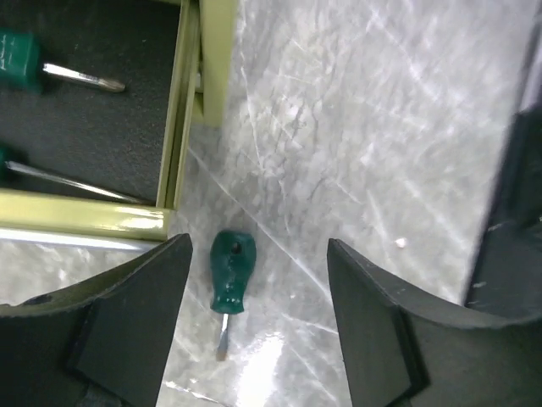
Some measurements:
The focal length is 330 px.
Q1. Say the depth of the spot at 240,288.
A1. 23.7 cm or so.

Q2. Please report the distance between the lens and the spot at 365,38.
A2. Roughly 32.2 cm from the viewpoint.

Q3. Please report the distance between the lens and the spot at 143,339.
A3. It's about 10.0 cm away.

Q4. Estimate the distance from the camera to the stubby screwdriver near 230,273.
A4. Depth: 23.3 cm.

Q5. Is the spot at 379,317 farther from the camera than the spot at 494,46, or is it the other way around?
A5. I think the spot at 494,46.

